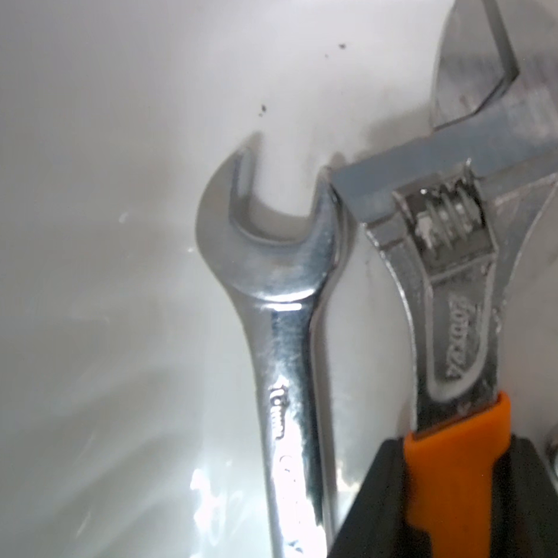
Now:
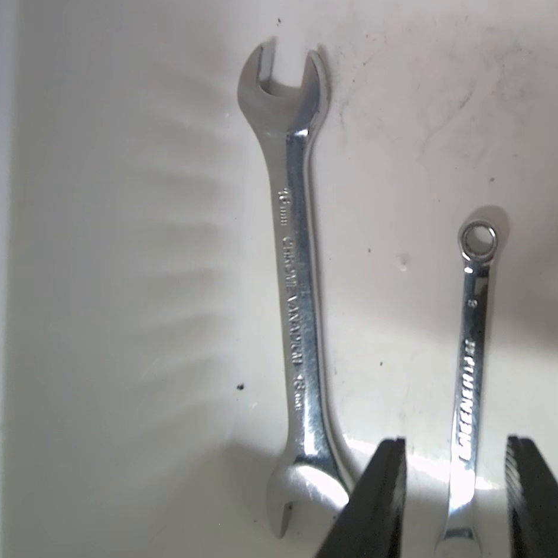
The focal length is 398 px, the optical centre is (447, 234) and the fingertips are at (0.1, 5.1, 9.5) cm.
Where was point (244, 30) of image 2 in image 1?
[205, 130]
